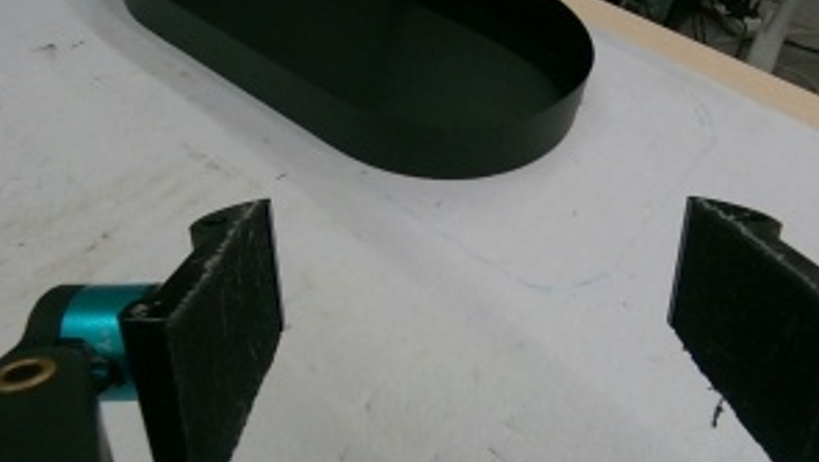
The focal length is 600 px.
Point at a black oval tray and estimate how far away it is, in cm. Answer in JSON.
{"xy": [410, 51], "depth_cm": 33.7}
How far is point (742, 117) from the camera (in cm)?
32.5
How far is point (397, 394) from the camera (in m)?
0.20
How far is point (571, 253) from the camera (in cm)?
25.2
